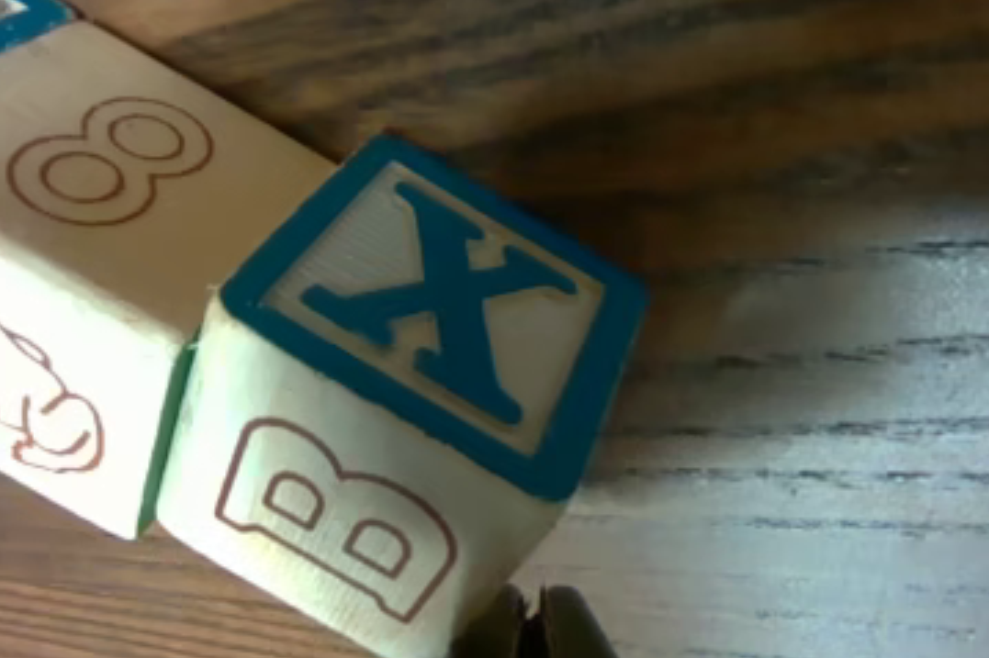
The breadth of the block near (x=414, y=342) is about 31 millimetres.
